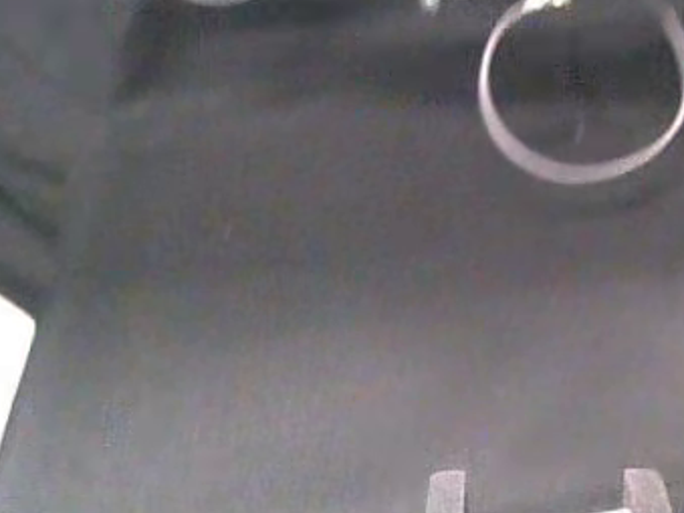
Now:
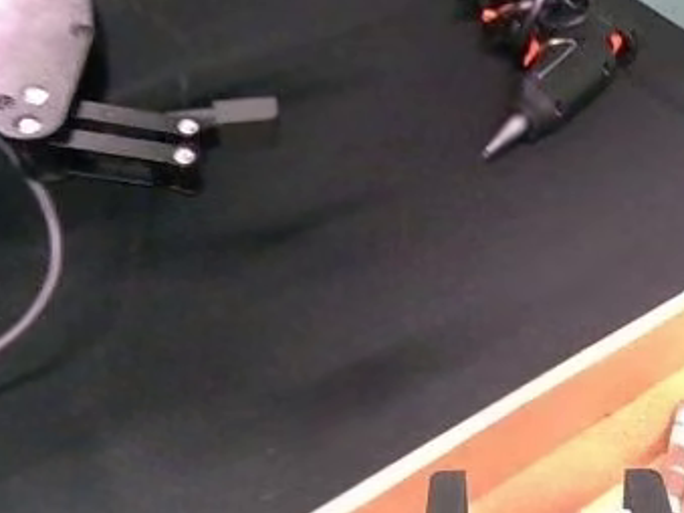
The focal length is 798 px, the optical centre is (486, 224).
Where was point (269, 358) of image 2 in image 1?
out of view
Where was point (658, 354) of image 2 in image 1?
out of view
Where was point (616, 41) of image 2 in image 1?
out of view
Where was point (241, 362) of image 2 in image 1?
out of view
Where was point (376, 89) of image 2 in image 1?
out of view
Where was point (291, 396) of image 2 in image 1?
out of view
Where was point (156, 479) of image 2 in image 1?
out of view
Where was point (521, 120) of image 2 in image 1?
out of view
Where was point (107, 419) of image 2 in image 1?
out of view
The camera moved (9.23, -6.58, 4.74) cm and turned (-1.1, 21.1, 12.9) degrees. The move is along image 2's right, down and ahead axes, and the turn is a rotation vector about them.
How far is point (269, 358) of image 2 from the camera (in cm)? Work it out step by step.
Match in image 1: out of view, so can't triangulate
Estimated depth ~ 29.2 cm
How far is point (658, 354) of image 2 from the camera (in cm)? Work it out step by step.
Match in image 1: out of view, so can't triangulate
Estimated depth ~ 27.1 cm
